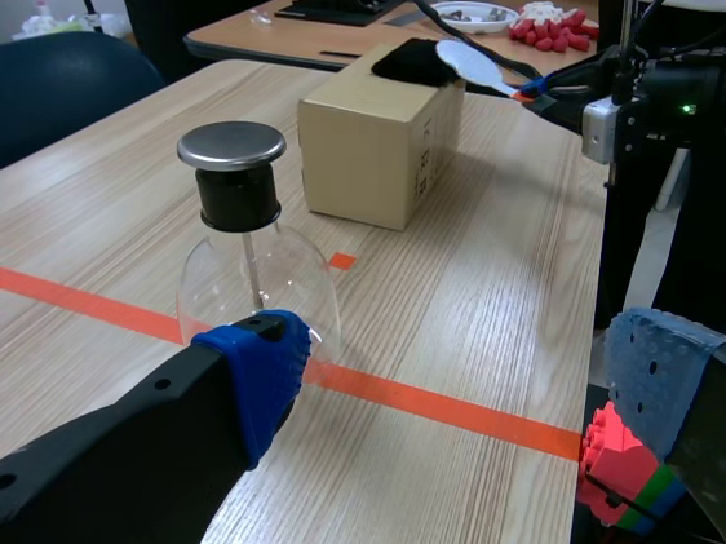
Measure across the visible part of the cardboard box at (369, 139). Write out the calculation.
True size ~ 13.1 cm
Opposite edges: (329, 214), (401, 82)
Size in the image = sqrt((401 - 329)**2 + (214 - 82)**2) = 150 px
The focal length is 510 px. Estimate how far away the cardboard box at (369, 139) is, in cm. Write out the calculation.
Distance = focal length * true size / size in the image = 510 * 13.1 / 150 = 44.5 cm
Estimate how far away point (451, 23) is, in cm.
92.0
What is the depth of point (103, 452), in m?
0.068
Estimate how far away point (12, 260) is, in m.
0.411
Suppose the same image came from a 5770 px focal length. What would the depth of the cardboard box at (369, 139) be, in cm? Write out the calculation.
Distance = focal length * true size / size in the image = 5770 * 13.1 / 150 = 503.9 cm
